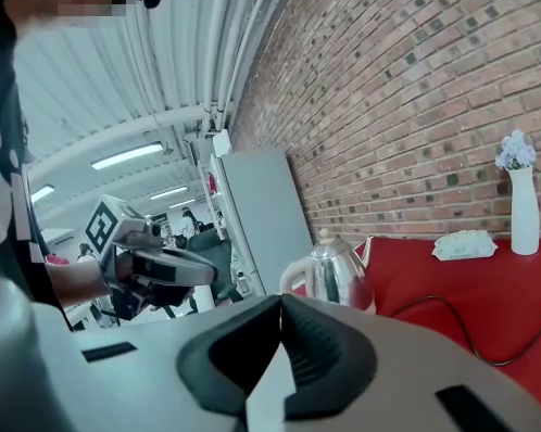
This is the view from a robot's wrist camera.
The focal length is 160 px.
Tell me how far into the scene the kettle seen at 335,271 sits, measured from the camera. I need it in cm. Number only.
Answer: 33.8
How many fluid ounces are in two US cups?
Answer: 16 fluid ounces
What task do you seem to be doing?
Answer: I seem to be reaching towards the metal kettle, perhaps to handle it.
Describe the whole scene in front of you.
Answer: A shiny metal kettle with a pale handle stands near a red surface, with a white pack and a white vase of pale blue flowers further to the right. Behind them is a brick-patterned wall, and to the left is a tall grey cabinet-like object. Further left, a person's arm is near another handheld device with a black-and-white marker cube, in a room with a white ceiling and strip lights.
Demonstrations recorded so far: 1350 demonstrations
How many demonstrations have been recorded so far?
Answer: 1350 demonstrations
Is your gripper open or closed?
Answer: It looks closed or nearly closed, with the dark fingertips close together.
